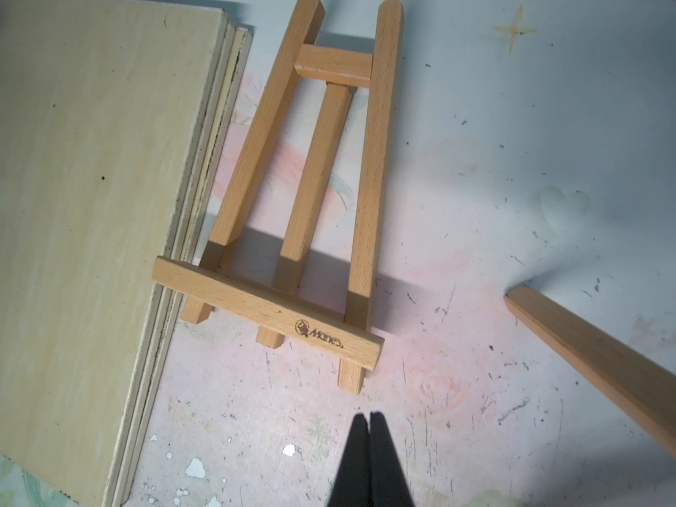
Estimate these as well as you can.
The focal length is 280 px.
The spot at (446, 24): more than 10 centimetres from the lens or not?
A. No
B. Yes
B.
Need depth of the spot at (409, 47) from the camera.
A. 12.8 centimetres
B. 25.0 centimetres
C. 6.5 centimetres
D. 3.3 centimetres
B.
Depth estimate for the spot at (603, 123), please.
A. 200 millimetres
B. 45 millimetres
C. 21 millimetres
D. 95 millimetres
A.
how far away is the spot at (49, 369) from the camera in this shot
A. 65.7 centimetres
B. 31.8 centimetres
B.
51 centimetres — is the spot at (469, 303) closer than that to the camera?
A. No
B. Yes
B.
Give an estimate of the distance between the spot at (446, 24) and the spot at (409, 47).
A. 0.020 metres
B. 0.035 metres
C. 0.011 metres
B.
